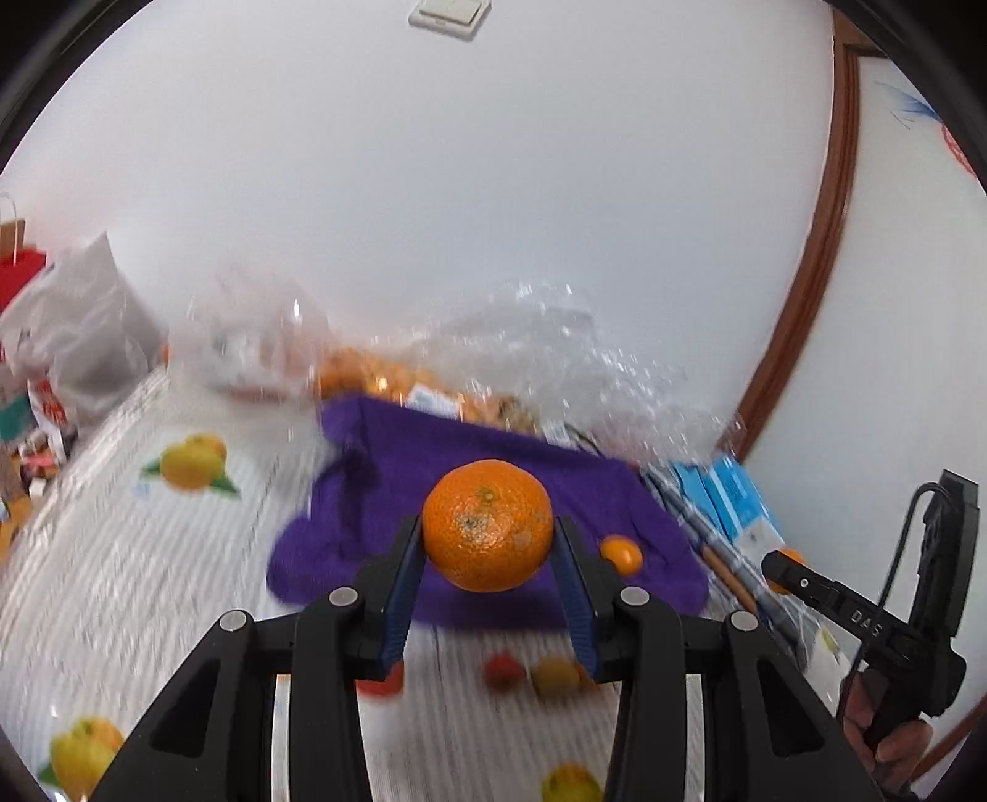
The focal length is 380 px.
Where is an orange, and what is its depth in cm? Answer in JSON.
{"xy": [488, 513], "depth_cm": 10.7}
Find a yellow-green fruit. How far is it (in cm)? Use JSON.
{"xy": [186, 466], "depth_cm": 22.0}
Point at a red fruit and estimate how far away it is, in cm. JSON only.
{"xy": [501, 672], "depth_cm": 18.5}
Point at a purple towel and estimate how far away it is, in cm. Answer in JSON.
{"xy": [395, 452], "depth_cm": 34.6}
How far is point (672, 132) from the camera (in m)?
0.398
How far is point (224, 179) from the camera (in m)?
0.317
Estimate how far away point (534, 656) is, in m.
0.218
